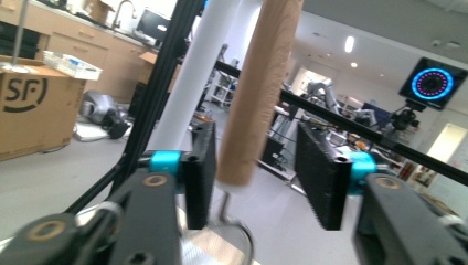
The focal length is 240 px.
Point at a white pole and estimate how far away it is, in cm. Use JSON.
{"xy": [204, 66], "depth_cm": 15.0}
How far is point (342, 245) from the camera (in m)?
2.12
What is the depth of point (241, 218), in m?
1.84
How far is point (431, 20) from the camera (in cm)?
425.2
